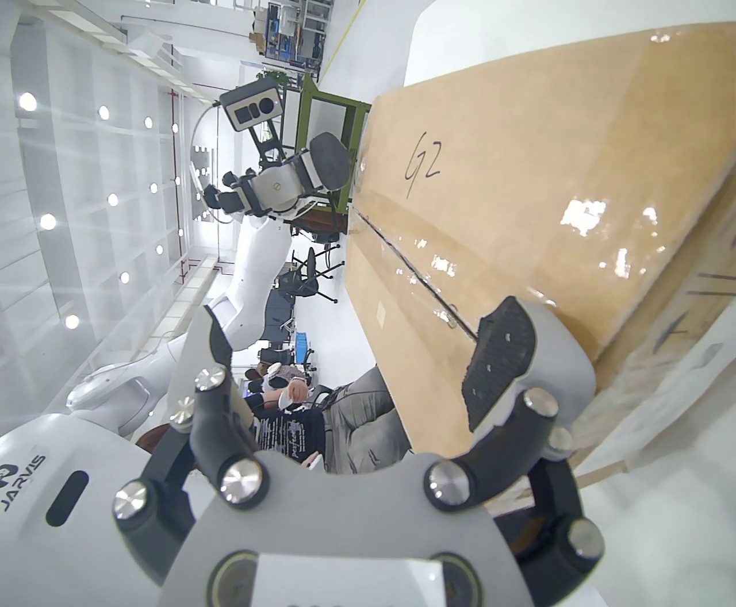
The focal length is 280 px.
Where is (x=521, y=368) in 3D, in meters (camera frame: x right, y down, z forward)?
(0.045, 0.020, 0.075)

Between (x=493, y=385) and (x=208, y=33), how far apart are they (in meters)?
6.855

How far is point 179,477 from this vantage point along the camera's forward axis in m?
0.071

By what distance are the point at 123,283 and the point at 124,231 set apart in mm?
915

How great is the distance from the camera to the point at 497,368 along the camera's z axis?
8.3 centimetres

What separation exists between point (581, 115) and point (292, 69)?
622.8 centimetres

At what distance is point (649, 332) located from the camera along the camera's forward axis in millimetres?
72

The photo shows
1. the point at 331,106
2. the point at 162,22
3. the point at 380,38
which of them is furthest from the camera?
the point at 162,22

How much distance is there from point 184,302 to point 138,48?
451.3cm

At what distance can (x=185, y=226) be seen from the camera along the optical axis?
594.2 centimetres

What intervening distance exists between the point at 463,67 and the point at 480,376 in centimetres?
47.8

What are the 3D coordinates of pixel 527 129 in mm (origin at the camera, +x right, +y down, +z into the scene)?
(70, -71, 110)

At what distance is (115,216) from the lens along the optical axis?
4458 mm

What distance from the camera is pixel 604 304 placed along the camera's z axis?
3.14 inches

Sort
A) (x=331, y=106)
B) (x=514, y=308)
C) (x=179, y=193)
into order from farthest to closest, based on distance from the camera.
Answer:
(x=179, y=193)
(x=331, y=106)
(x=514, y=308)

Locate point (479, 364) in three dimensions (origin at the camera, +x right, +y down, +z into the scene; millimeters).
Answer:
(39, 23, 91)

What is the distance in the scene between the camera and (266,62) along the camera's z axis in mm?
4679

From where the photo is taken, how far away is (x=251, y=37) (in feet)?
14.310

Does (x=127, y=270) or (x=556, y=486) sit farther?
(x=127, y=270)

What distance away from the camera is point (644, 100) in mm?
70

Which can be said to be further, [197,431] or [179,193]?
[179,193]

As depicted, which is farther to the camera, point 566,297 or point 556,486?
point 566,297

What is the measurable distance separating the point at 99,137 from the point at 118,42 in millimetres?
1478
